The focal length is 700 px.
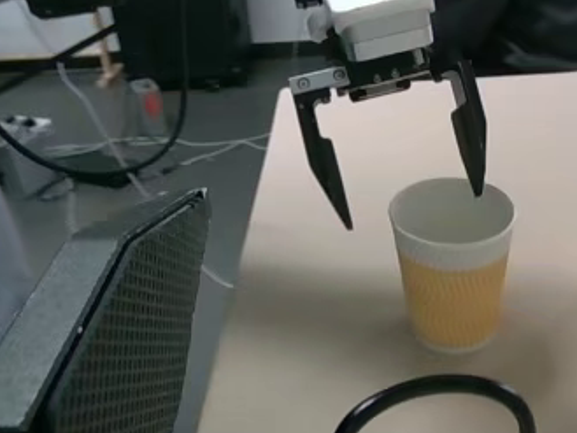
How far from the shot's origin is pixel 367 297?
461 mm

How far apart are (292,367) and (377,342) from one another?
53 mm

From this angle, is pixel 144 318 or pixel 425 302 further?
pixel 425 302

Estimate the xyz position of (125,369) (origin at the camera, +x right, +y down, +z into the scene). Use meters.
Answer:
(-0.016, 0.015, 0.076)

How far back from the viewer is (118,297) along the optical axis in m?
0.075

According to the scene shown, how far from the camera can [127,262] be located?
0.077 m

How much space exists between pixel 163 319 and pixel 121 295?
1.2cm

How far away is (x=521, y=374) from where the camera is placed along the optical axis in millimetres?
387

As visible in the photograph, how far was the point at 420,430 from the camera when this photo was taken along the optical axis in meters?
0.369

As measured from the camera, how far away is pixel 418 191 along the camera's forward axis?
418 mm

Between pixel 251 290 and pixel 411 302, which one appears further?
pixel 251 290

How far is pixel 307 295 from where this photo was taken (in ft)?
1.553

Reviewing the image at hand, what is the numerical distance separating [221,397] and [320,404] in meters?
0.057

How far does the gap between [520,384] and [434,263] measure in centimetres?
8.4

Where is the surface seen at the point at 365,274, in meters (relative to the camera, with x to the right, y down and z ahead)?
(0.054, 0.039, 0.480)

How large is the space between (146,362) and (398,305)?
0.380 m

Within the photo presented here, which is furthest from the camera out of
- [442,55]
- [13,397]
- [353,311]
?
[353,311]

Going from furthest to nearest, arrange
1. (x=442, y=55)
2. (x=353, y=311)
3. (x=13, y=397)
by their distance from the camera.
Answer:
(x=353, y=311), (x=442, y=55), (x=13, y=397)

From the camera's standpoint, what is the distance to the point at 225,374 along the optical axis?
427 mm

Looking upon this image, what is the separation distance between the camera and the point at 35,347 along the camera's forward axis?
0.068m

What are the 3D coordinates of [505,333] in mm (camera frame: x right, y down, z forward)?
(131, 71, 414)

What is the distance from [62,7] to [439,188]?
0.269 meters
